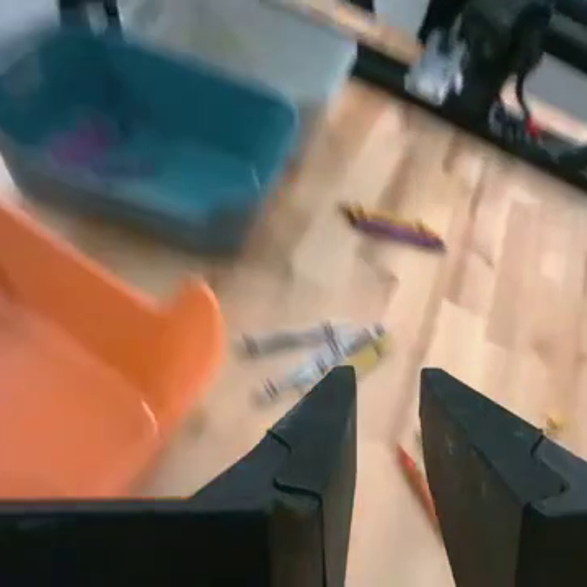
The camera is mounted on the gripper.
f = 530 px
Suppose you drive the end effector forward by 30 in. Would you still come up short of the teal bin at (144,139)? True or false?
False.

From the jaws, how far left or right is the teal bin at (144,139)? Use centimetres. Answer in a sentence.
Seen from the wrist camera, the teal bin at (144,139) is offset from the fingertips by 18.5 cm to the left.

